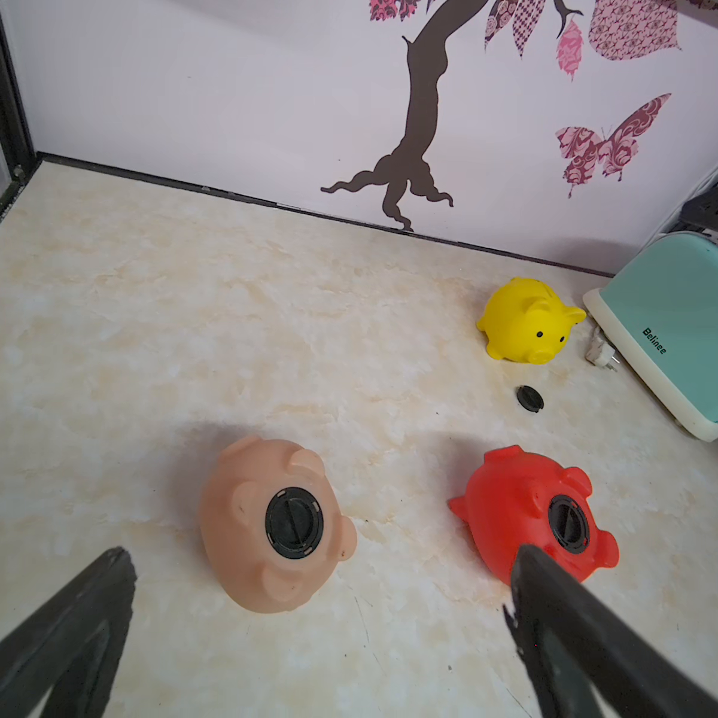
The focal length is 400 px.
[request] Would pushing the red piggy bank at [516, 504] toward the peach-pink piggy bank at [273, 528] send it rightward in this image?
Options: yes | no
[reply] no
[request] Suppose the red piggy bank at [516, 504] is pushed on its right side, camera view. Does it slide toward the peach-pink piggy bank at [273, 528]?
Options: no | yes
[reply] yes
